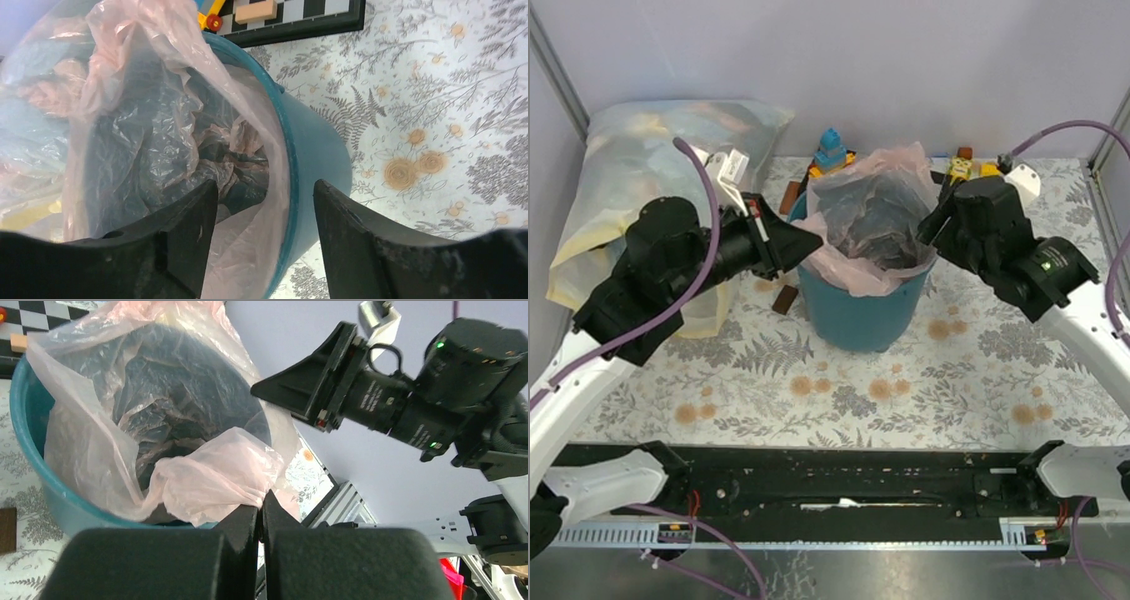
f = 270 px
depth reading for the checkered board at <299, 19> (cm) ... 43
lateral move to align with the checkered board at <299, 19> (cm; use signs: + is right) ... 5
